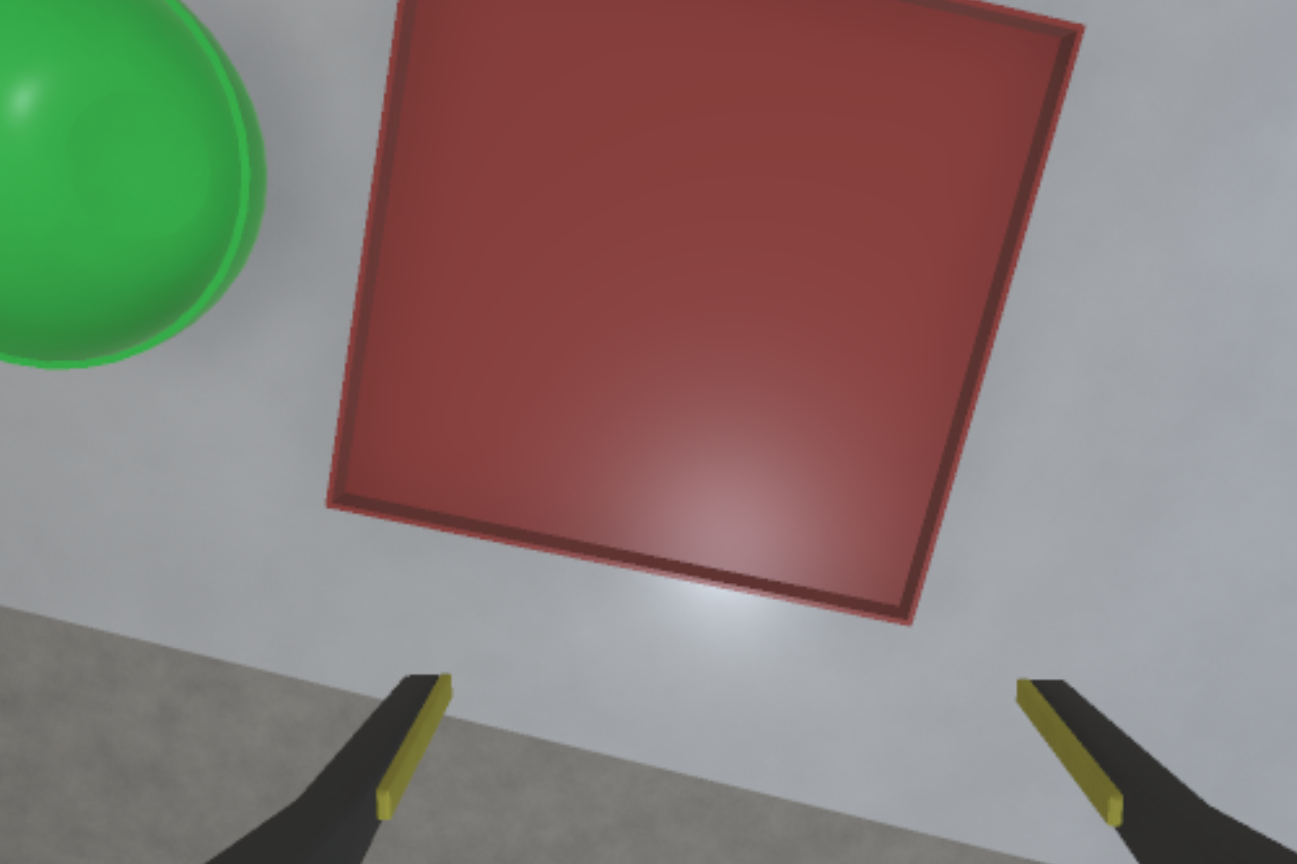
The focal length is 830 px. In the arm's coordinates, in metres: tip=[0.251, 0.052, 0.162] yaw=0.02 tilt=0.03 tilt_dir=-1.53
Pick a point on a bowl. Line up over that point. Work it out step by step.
Bowl: at (37, 146)
Where the gripper would land: (700, 404)
Error right in the image ~ -0.277 m
Error up in the image ~ 0.110 m
Image right, in the arm's axes = (cos(yaw), sin(yaw)) = (cos(0.02), sin(0.02)) = (1.000, 0.020)
Image up, in the arm's axes = (-sin(yaw), cos(yaw)) = (-0.020, 1.000)
Move = error right * image right + error up * image up = -0.277 * (1.000, 0.020) + 0.110 * (-0.020, 1.000) = (-0.279, 0.104) m
Goal = tip + move = (0.251, 0.052) + (-0.279, 0.104) = (-0.028, 0.156) m
Length of the move = sqrt((-0.279)**2 + 0.104**2) = 0.298 m
Lined up before the move (within 0.02 m)? 0.298 >= 0.02, so no
